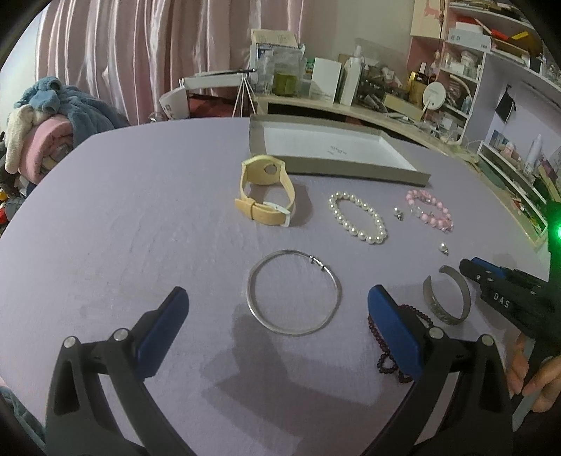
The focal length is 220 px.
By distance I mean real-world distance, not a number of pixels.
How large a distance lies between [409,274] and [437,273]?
0.141 ft

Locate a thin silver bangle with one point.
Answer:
(293, 296)

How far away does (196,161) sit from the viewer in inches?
11.08

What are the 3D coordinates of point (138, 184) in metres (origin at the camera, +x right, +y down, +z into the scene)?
(-0.186, -0.059, 0.236)

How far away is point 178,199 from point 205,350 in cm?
16.5

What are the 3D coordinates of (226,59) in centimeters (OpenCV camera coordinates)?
(-25.5, -81.5, 77.1)

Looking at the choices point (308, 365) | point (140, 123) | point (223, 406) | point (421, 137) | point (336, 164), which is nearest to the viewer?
point (223, 406)

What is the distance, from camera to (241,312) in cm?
14.2

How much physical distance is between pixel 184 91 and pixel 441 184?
756mm

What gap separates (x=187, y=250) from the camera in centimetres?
17.3

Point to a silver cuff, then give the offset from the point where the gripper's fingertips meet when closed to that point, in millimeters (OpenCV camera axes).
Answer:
(446, 294), offset (170, 31, 32)

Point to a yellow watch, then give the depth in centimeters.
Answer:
(264, 191), 24.3 centimeters

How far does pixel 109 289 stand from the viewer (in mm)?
133

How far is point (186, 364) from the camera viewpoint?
0.109m

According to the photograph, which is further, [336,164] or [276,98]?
[276,98]

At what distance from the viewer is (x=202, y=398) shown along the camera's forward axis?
3.74 inches

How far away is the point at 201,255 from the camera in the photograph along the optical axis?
0.172m

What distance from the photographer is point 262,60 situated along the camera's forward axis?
616 mm

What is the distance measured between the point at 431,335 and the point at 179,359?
0.141 m

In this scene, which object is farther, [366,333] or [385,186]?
[385,186]
